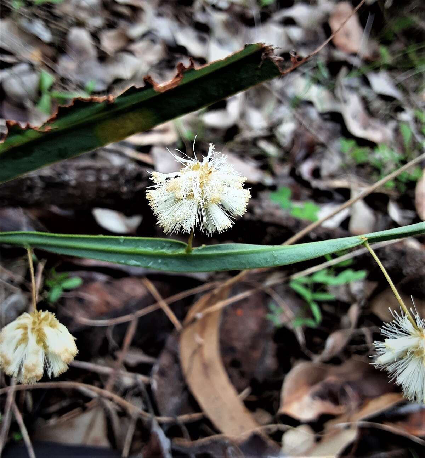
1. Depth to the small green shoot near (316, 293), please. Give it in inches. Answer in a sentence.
Along the camera's viewing axis, the small green shoot near (316, 293) is 8.5 in out.
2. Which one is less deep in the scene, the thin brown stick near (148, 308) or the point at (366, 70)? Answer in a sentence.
Of the thin brown stick near (148, 308) and the point at (366, 70), the lower depth value goes to the thin brown stick near (148, 308).
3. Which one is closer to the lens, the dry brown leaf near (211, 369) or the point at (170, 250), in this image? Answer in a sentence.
Looking at the dry brown leaf near (211, 369) and the point at (170, 250), what sits nearer the lens is the point at (170, 250).
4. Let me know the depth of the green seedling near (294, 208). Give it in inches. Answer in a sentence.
The distance from the camera to the green seedling near (294, 208) is 8.5 in.
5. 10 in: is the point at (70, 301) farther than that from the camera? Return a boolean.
False
